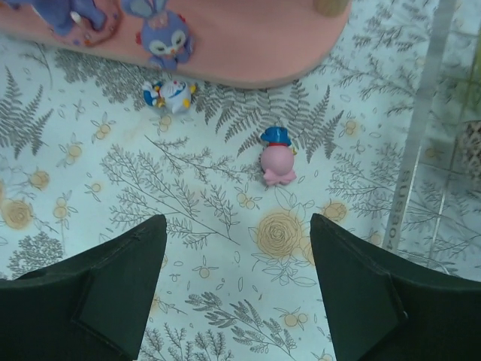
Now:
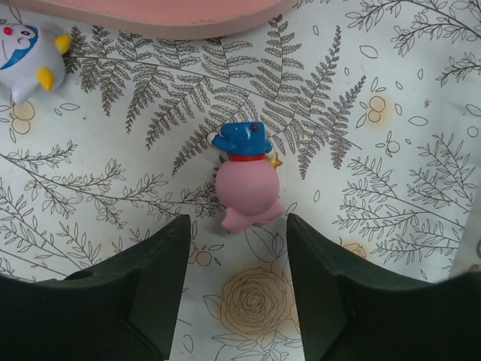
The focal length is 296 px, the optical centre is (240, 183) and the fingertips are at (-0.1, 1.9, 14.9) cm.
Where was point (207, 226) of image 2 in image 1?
[253, 186]
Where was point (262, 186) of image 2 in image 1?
[286, 160]
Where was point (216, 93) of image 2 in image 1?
[263, 116]
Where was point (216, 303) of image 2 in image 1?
[255, 232]
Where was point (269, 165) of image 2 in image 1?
[290, 152]
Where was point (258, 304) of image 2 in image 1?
[280, 236]
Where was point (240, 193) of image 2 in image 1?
[273, 161]
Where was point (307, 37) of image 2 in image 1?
[312, 90]
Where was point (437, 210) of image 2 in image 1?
[389, 187]
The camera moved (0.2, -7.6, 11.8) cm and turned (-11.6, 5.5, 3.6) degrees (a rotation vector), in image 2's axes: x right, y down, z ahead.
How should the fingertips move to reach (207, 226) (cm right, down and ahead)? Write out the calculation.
In image 1: (253, 186)
Lens distortion: small
Without the rotation = (253, 186) rotated by (11.6, -5.5, -3.6) degrees = (223, 125)
Parallax in y = 125 - 226 = -101 px
Pixels from centre = 125 - 183 = -58 px
Depth = (focal length × move down - pixels from centre × move ahead) / parallax = (296 × (-7.6) - (-58) × 11.8) / (-101) = (-2249.6 - (-684.4)) / (-101) = -1565.2 / (-101) = 15.5 cm
Right of the camera = (x - centre x) × depth / focal length = (207 - 240) × 15.5 / 296 = -1.7 cm
Down from the camera = (y - centre y) × depth / focal length = (226 - 183) × 15.5 / 296 = 2.3 cm
Offset = (right, down, depth) - fingertips = (-1.7, 2.3, 15.5) - (-0.1, 1.9, 14.9) = (-1.6, 0.4, 0.6) cm
Would the fingertips close on that exact spot? yes
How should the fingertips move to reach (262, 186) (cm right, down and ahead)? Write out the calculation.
In image 1: (286, 160)
Lens distortion: small
Without the rotation = (286, 160) rotated by (11.6, -5.5, -3.6) degrees = (255, 96)
Parallax in y = 96 - 186 = -90 px
Pixels from centre = 96 - 183 = -87 px
Depth = (focal length × move down - pixels from centre × move ahead) / parallax = (296 × (-7.6) - (-87) × 11.8) / (-90) = (-2249.6 - (-1026.6)) / (-90) = -1223 / (-90) = 13.6 cm
Right of the camera = (x - centre x) × depth / focal length = (262 - 240) × 13.6 / 296 = 1.0 cm
Down from the camera = (y - centre y) × depth / focal length = (186 - 183) × 13.6 / 296 = 0.1 cm
Offset = (right, down, depth) - fingertips = (1.0, 0.1, 13.6) - (-0.1, 1.9, 14.9) = (1.1, -1.8, -1.3) cm
Would the fingertips close on that exact spot? no
